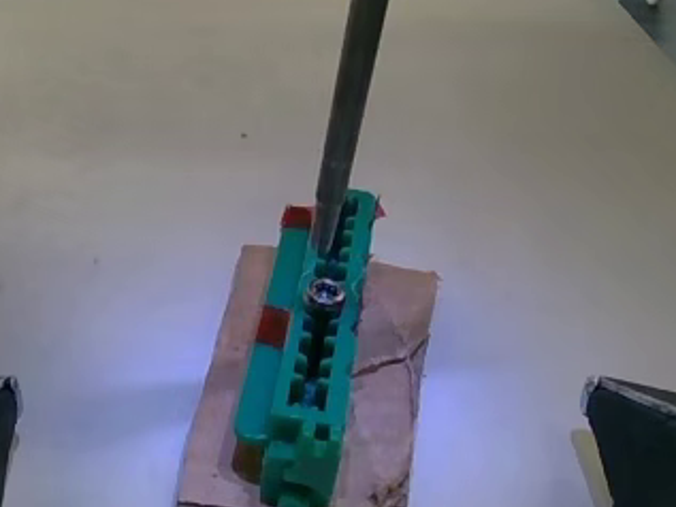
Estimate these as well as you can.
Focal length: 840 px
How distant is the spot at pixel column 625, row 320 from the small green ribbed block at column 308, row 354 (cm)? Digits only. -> 5.7
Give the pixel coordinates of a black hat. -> Not in the image.
